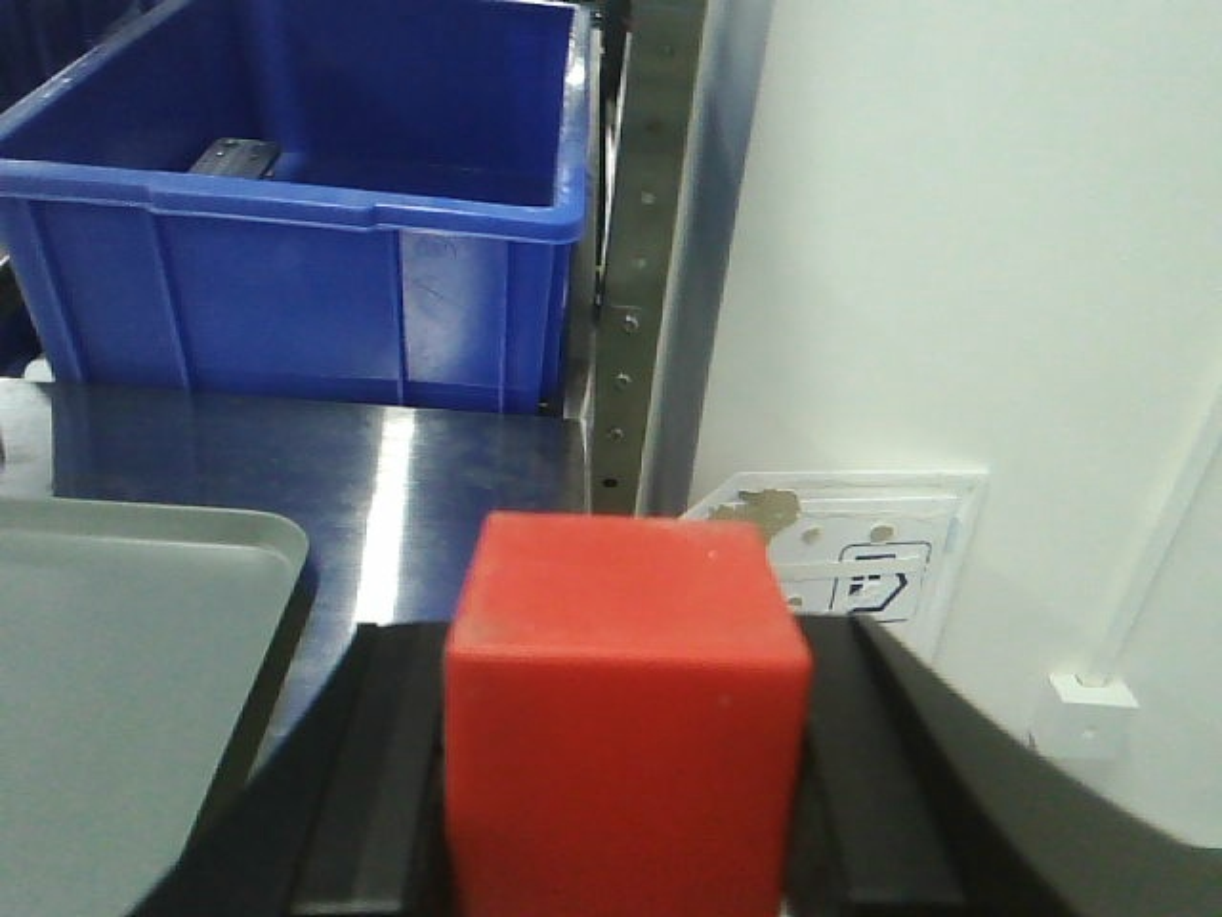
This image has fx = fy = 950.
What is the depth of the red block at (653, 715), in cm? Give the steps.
Actual size ≈ 3.3 cm
Edges: (445, 715), (802, 715)
Size in pixels = 802 - 445 = 357 px
Distance from the camera = focal length · actual size / size in pixels = 950 · 3.3 / 357 = 8.8 cm
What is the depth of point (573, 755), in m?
0.09
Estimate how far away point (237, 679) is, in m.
0.39
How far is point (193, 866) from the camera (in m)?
0.08
